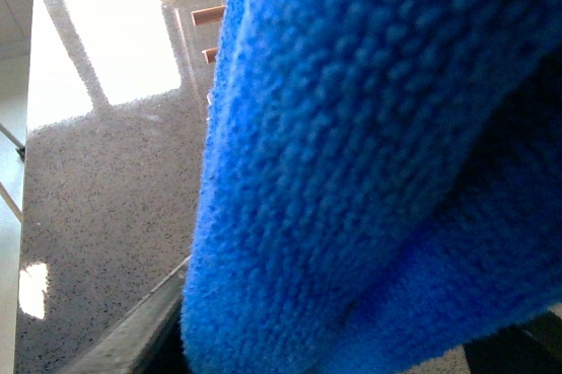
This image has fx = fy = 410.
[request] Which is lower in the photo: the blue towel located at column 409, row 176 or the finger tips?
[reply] the finger tips
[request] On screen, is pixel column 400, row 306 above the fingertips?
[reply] no
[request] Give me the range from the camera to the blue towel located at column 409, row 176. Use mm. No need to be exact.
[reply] 55
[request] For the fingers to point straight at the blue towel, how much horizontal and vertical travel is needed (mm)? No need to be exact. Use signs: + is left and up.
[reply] [-8, 41]
